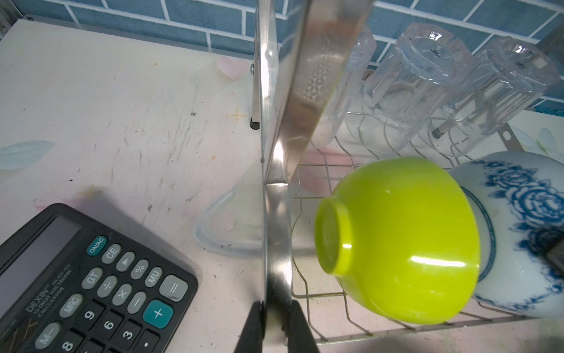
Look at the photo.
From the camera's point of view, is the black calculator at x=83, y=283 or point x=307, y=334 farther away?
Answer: the black calculator at x=83, y=283
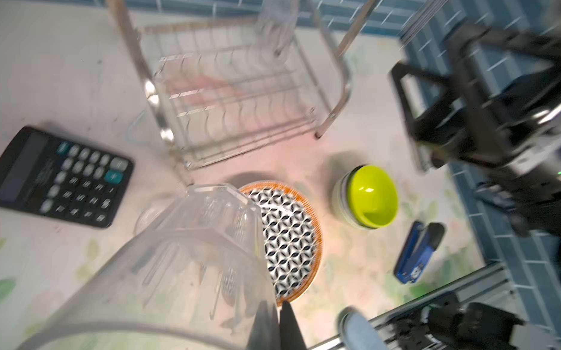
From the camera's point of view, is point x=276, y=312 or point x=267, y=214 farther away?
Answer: point x=267, y=214
